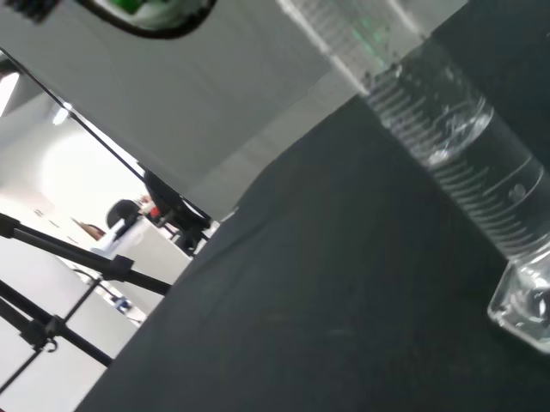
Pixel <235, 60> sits one hundred ninety-six centimetres from the camera.
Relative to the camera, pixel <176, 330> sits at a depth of fifty-six centimetres.
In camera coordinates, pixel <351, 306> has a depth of twenty-nine centimetres.
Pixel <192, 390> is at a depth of thirty-eight centimetres.
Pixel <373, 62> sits fifteen centimetres from the camera.
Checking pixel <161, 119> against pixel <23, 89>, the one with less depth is pixel <161, 119>.
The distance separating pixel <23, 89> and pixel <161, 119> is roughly six hundred forty-three centimetres.
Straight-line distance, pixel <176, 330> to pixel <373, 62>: forty-six centimetres.
